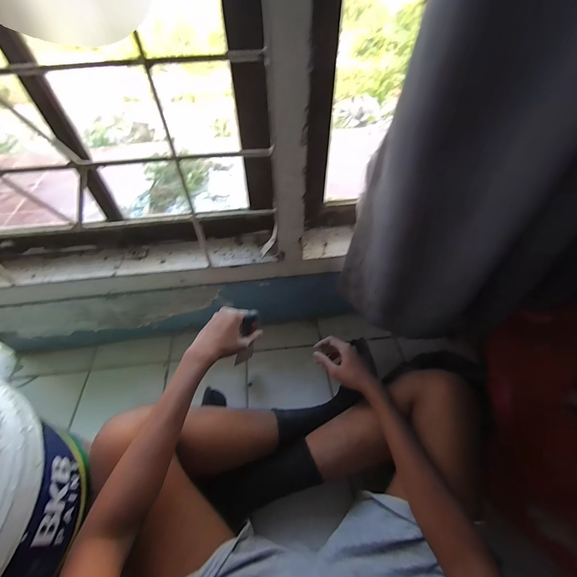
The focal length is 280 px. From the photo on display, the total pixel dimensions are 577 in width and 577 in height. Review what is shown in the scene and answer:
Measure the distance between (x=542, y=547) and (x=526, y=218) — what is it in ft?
1.79

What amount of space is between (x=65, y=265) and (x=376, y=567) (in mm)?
789

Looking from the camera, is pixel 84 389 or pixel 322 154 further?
pixel 84 389

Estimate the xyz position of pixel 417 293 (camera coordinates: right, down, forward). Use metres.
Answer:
(0.223, 0.009, 0.485)

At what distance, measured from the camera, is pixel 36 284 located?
0.58m

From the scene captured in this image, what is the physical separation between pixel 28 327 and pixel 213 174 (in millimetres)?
885

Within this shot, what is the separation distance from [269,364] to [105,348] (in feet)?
1.42

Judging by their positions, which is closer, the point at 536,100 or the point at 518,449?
the point at 536,100

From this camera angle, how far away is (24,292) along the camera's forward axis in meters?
0.58

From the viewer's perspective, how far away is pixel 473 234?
390 millimetres

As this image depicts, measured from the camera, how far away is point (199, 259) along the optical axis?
0.61 meters

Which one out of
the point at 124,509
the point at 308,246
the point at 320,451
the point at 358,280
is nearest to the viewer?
the point at 124,509

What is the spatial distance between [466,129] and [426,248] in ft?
0.52

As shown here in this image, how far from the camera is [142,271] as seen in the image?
1.980ft

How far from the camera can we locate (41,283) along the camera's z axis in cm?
57.5

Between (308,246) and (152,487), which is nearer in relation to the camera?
(152,487)

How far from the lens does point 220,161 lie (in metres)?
1.30

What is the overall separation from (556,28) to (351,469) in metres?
0.62

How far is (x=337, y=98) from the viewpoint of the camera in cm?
218.8

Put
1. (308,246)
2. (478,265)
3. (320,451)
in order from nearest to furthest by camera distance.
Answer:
(478,265) < (320,451) < (308,246)

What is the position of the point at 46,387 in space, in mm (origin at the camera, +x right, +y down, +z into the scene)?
(-615, 253, 715)

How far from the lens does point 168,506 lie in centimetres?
41.2

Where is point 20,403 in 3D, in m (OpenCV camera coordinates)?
(-0.325, 0.140, 0.341)
